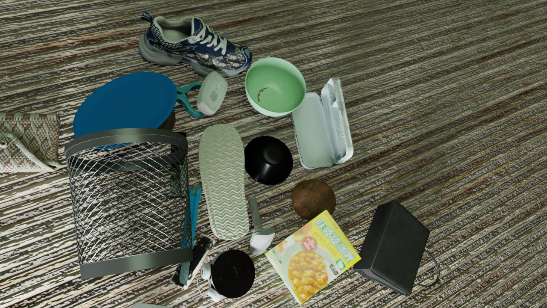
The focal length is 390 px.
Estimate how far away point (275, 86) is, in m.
0.916
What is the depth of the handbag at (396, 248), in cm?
92.4
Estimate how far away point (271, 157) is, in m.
0.886
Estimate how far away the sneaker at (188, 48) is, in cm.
91.2
